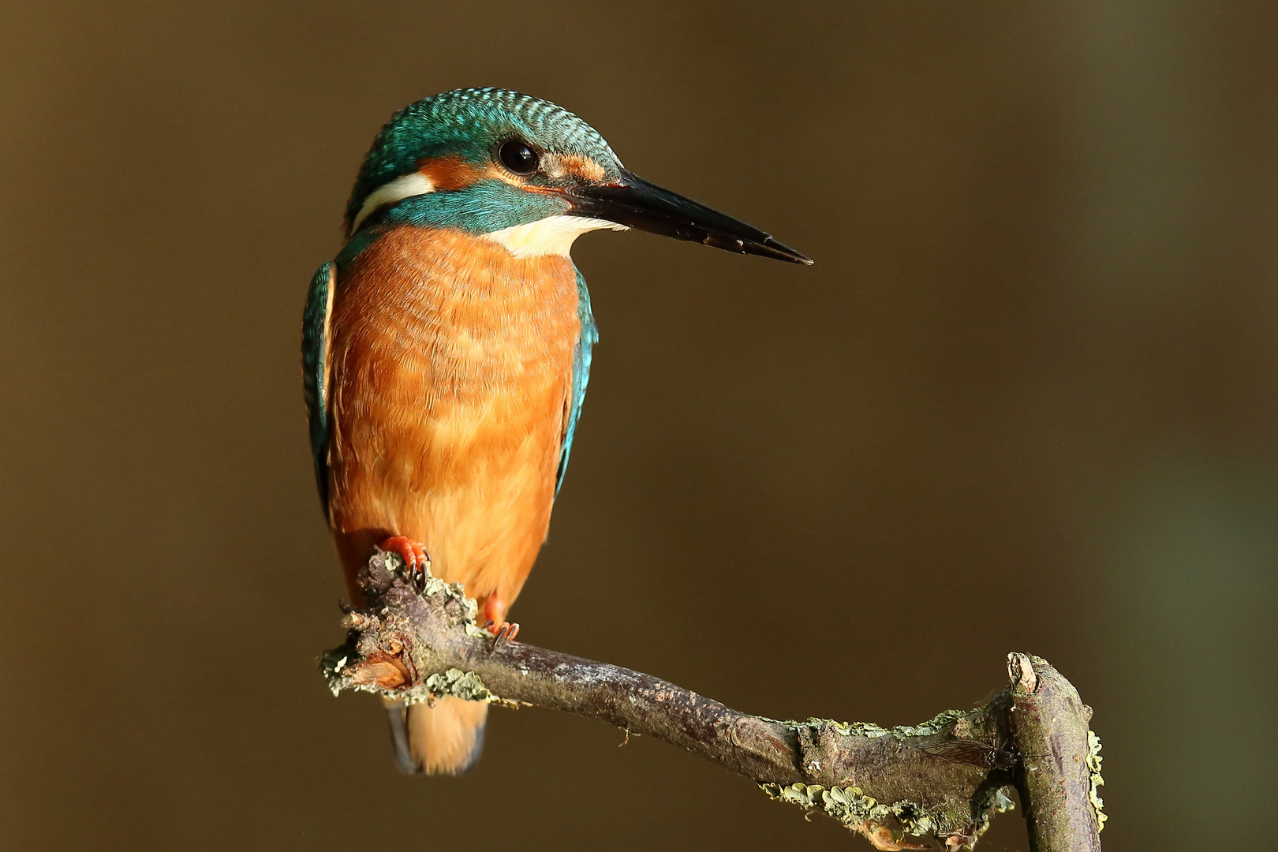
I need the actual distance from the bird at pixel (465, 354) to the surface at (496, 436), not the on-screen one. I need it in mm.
About 15 mm
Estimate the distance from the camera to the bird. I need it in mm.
About 230 mm
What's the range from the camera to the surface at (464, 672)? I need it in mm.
About 208 mm
